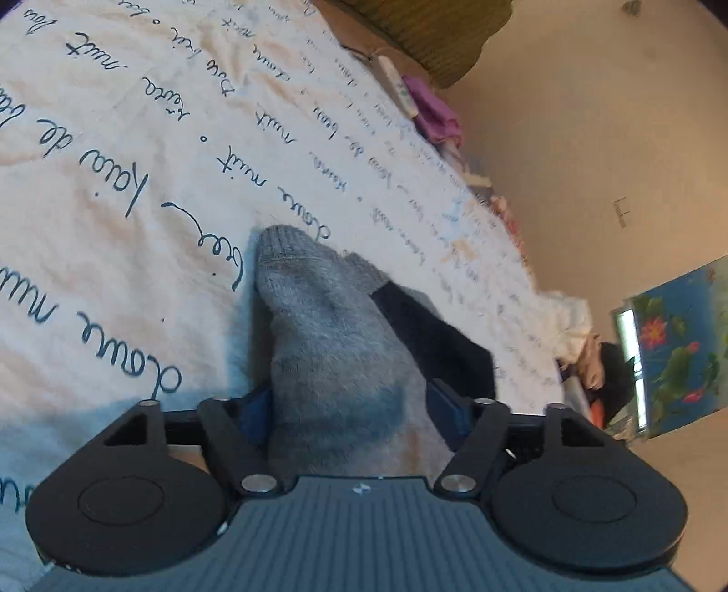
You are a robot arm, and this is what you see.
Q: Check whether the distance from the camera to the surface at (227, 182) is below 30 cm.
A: yes
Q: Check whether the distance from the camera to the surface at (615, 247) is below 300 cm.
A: yes
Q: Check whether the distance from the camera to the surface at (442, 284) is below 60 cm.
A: yes
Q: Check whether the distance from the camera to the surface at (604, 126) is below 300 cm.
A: yes
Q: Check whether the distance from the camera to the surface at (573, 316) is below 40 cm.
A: no
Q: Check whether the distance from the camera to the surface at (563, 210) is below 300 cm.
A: yes
